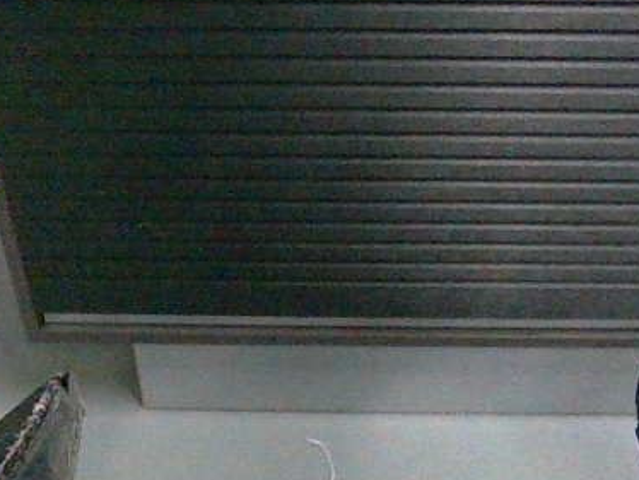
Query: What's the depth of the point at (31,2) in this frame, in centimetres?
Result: 53.3
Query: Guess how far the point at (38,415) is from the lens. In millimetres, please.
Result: 86
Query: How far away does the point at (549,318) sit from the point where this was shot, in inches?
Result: 27.5
